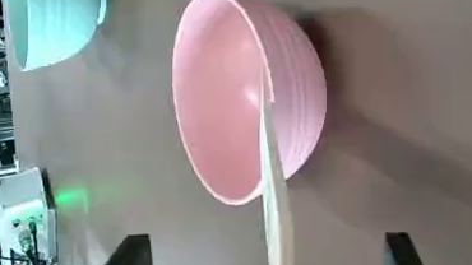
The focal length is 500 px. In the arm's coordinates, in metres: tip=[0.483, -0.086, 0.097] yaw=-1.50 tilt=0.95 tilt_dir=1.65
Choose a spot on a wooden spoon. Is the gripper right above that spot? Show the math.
Wooden spoon: pixel (276, 203)
Going straight down, the gripper lands at: (467, 178)
Gap right in the picture ≈ 0.006 m, after correcting for the viewing angle (in raw pixels, the point is left of the landing spot)
Gap up in the picture ≈ 0.016 m, after correcting for the viewing angle (in raw pixels, the point is below the landing spot)
Picture right, in the arm's axes = (cos(yaw), sin(yaw)) = (cos(-1.50), sin(-1.50)) = (0.071, -0.997)
Picture up, in the arm's axes = (-sin(yaw), cos(yaw)) = (0.997, 0.071)
Move = gap right × picture right + gap up × picture up = 0.006 × (0.071, -0.997) + 0.016 × (0.997, 0.071) = (0.016, -0.005) m
Target = tip + move = (0.483, -0.086) + (0.016, -0.005) = (0.499, -0.091) m
Distance to move = √(0.016² + (-0.005)²) = 0.017 m
Lined up (within 0.02 m)? 0.017 < 0.02, so yes
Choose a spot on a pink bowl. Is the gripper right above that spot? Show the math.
Pink bowl: pixel (248, 98)
Going straight down, the gripper lands at: (467, 178)
Gap right in the picture ≈ -0.156 m
Gap up in the picture ≈ 0.015 m
Picture right, in the arm's axes = (cos(yaw), sin(yaw)) = (cos(-1.50), sin(-1.50)) = (0.071, -0.997)
Picture up, in the arm's axes = (-sin(yaw), cos(yaw)) = (0.997, 0.071)
Move = gap right × picture right + gap up × picture up = -0.156 × (0.071, -0.997) + 0.015 × (0.997, 0.071) = (0.004, 0.157) m
Target = tip + move = (0.483, -0.086) + (0.004, 0.157) = (0.487, 0.071) m
Distance to move = √(0.004² + 0.157²) = 0.157 m
Lined up (within 0.02 m)? 0.157 ≥ 0.02, so no
